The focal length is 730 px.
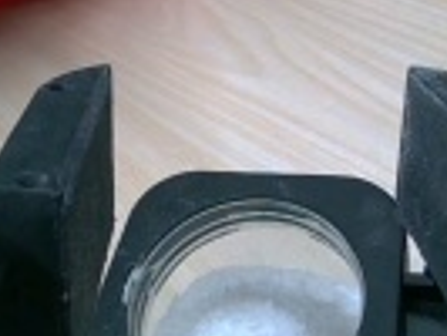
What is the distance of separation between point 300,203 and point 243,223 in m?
0.019

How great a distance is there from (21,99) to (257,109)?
0.126 meters

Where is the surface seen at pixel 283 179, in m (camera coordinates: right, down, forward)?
(0.016, 0.003, 0.196)

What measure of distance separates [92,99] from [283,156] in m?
0.219

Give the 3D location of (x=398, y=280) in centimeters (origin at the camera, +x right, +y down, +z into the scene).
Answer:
(3.9, 2.5, 17.0)

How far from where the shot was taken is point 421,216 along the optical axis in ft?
0.331

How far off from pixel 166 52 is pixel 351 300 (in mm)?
216

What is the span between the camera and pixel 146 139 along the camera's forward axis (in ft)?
1.094

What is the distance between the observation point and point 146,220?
7.81 inches

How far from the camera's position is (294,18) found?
14.31 inches

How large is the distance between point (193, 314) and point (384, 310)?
0.059 metres

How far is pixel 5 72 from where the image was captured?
388mm

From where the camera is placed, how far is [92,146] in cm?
8.6

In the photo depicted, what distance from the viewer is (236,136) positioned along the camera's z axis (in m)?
0.321

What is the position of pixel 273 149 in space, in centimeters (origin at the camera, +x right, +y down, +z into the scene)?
(2.1, -0.8, 31.2)

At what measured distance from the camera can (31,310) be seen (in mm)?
78

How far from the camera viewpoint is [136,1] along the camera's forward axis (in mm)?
405
